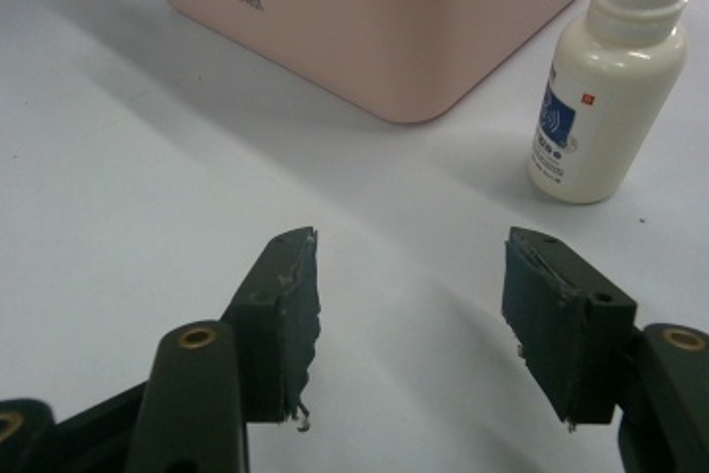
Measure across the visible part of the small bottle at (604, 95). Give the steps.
Real size ≈ 2.9 cm
Edges: (548, 81), (658, 109)
Size in pixels = √((658 − 548)² + (109 − 81)²) = 114 px
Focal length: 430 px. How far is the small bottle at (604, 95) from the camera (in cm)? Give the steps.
Depth = focal length × real size ÷ size in pixels = 430 × 2.9 ÷ 114 = 10.9 cm
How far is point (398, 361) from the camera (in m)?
0.122
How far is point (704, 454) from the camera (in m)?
0.047
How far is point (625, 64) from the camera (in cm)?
10.3
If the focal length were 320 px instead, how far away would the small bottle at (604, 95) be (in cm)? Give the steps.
Depth = focal length × real size ÷ size in pixels = 320 × 2.9 ÷ 114 = 8.1 cm
